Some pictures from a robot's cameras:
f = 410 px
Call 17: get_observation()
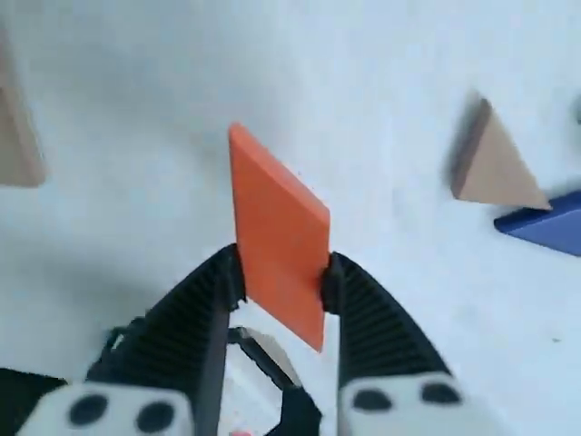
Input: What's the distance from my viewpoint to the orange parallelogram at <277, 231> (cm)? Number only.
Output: 11.3
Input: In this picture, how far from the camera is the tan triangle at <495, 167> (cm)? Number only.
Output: 13.5
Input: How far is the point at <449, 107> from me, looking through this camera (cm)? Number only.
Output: 13.3
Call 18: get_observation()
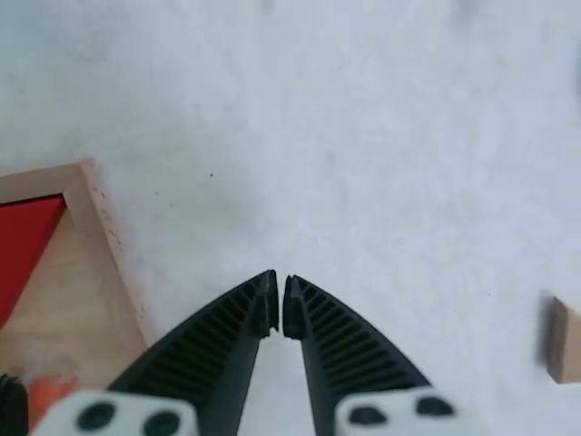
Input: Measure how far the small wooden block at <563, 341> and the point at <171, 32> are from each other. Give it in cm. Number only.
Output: 17.3
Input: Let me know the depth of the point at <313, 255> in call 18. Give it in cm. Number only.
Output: 15.2
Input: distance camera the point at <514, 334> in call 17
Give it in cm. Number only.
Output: 18.3
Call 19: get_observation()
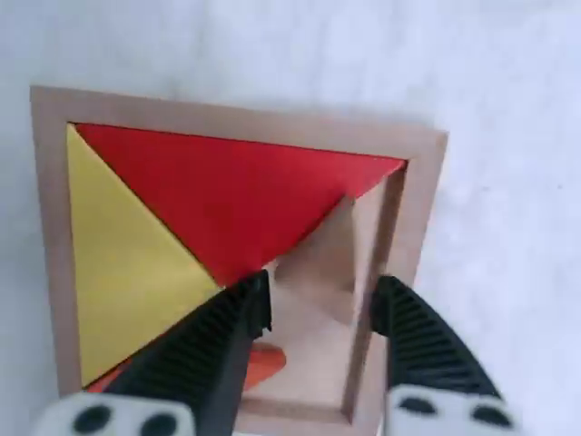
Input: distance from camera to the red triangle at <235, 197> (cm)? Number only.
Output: 12.0
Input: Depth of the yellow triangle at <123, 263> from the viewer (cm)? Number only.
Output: 12.9
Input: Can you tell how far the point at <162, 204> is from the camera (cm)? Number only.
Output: 12.2
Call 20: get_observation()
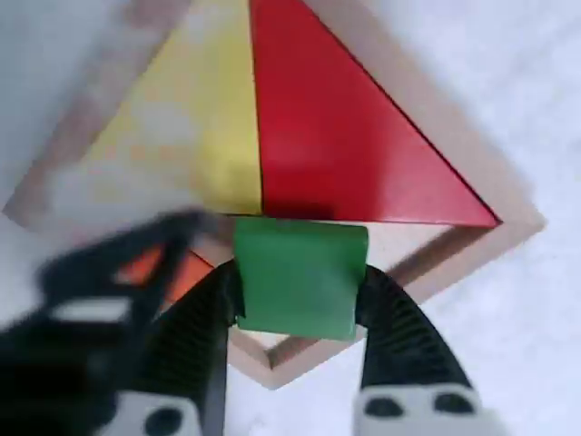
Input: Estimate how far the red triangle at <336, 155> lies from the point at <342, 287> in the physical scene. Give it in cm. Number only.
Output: 3.6
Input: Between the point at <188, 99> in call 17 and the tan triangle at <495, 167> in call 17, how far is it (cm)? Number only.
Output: 10.6
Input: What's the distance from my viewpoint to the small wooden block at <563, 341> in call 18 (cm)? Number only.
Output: 15.2
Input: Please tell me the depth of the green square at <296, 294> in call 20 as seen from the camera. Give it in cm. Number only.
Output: 11.4
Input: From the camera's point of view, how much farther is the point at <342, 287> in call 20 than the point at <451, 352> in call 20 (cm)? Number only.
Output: 2.3
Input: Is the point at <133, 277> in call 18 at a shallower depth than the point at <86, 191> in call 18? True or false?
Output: False.
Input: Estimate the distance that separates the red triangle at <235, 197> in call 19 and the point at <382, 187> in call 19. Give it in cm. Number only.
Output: 4.4
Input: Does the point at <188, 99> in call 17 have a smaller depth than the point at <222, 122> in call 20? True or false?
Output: False.
